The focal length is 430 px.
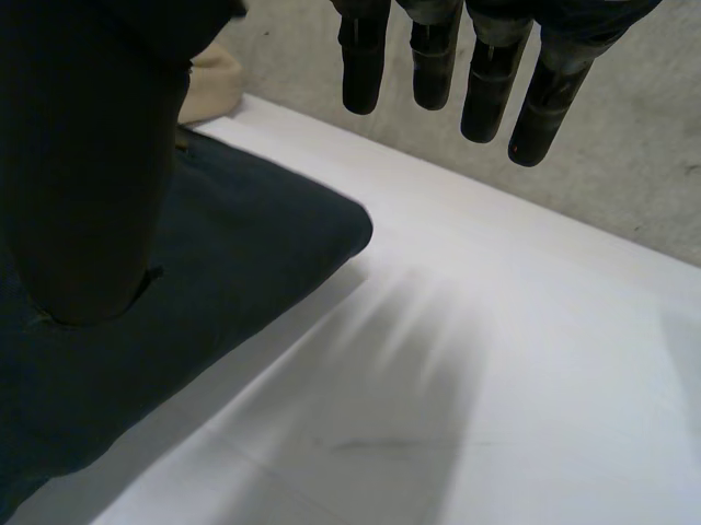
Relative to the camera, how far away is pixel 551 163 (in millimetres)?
575

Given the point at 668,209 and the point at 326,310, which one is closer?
the point at 326,310

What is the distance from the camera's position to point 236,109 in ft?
2.004

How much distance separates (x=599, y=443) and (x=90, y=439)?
23.3cm

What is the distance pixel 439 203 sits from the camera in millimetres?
483

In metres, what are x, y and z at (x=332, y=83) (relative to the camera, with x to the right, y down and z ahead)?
(-0.022, -0.273, 0.669)

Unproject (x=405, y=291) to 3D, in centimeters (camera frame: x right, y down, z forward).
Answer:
(4.1, 2.3, 30.0)

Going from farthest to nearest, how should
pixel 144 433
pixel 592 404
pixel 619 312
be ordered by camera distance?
pixel 619 312
pixel 592 404
pixel 144 433

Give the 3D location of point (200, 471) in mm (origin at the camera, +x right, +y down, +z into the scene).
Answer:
(-53, 78, 157)

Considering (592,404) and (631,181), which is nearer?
(592,404)

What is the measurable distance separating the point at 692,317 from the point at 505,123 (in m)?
0.321

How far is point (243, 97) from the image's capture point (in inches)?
27.80

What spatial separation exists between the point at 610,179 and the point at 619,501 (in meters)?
0.470

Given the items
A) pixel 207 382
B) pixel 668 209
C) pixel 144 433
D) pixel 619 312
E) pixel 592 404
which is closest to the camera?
pixel 144 433

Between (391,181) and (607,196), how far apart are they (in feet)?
0.959

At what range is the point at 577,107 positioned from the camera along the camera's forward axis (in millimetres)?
539

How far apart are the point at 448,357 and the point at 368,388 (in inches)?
2.38

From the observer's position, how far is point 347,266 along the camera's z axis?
1.017 ft

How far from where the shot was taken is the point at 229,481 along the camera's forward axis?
157mm

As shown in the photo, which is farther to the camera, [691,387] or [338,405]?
[691,387]

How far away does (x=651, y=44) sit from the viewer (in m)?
0.486

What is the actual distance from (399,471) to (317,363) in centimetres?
6.5

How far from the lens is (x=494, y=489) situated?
182 mm
